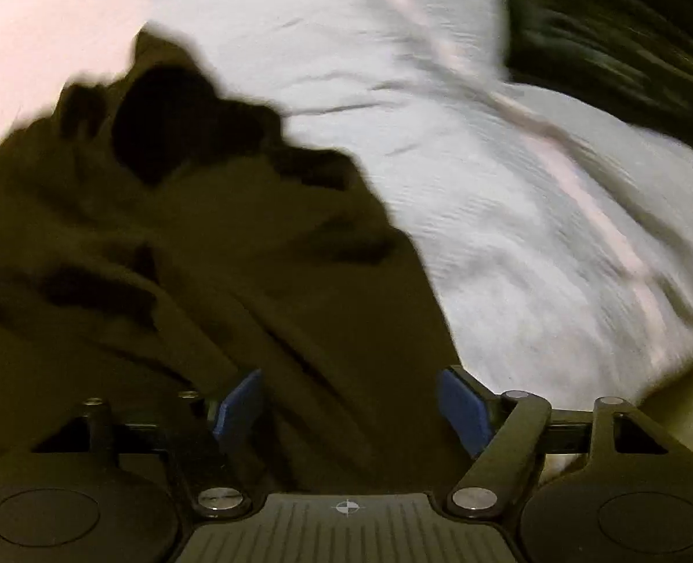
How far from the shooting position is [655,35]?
0.259 metres

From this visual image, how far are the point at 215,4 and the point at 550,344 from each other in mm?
416

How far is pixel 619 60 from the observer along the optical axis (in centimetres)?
27.0

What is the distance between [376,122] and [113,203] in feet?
0.563

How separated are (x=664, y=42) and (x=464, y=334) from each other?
325mm

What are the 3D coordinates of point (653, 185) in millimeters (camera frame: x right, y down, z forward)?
(223, -68, 248)

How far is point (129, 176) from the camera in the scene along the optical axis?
0.203m

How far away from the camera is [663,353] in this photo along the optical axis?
217mm

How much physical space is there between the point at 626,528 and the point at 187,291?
177 mm

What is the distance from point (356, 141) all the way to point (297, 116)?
0.150 feet

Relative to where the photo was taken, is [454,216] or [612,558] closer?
[612,558]

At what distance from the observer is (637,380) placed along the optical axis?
0.693 feet

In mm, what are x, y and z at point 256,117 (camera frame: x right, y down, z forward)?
(-49, -88, 216)

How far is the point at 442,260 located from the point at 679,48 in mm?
312

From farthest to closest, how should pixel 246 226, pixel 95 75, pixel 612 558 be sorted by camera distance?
pixel 95 75, pixel 246 226, pixel 612 558

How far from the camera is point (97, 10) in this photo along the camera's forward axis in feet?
1.171

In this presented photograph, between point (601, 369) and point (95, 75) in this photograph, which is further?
point (95, 75)

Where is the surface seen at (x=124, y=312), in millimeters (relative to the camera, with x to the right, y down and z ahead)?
(-101, 15, 177)

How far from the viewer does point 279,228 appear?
0.639ft

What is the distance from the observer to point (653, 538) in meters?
0.039

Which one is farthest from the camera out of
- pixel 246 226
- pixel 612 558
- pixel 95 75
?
pixel 95 75

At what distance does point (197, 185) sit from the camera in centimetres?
20.6
